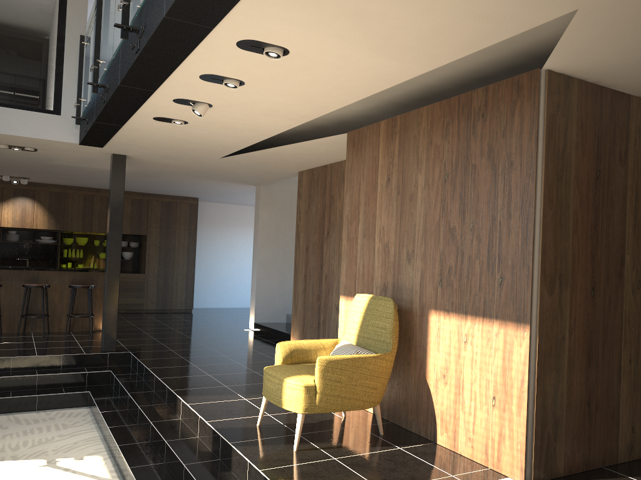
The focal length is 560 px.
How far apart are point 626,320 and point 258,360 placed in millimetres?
4619

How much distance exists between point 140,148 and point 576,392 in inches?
224

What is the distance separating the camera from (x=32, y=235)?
12144 mm

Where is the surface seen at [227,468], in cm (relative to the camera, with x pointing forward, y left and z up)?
(407, 68, -162)

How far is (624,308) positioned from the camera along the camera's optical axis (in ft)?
13.2

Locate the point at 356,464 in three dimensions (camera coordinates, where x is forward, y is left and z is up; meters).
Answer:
(3.77, -0.24, -1.48)

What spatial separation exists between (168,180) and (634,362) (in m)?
8.27

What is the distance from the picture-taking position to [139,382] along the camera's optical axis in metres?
6.58

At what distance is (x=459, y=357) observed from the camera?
4.11 metres

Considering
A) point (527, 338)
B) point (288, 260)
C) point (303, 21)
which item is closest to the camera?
point (303, 21)

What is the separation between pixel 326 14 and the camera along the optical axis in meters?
2.95

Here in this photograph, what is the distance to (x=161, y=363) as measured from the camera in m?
6.88

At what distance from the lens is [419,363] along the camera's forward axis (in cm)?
451

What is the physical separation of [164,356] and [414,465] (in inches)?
175

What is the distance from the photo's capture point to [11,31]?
2611 centimetres

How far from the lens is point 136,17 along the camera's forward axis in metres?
3.53

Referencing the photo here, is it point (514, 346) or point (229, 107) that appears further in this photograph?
point (229, 107)

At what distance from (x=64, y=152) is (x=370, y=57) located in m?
5.66

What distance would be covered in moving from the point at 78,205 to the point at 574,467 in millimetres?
10886

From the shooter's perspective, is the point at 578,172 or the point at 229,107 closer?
the point at 578,172

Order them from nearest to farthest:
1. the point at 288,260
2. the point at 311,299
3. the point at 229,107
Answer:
the point at 229,107 < the point at 311,299 < the point at 288,260

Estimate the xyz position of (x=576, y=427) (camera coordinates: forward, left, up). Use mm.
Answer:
(3782, -1747, -1230)

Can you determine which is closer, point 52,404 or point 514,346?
point 514,346
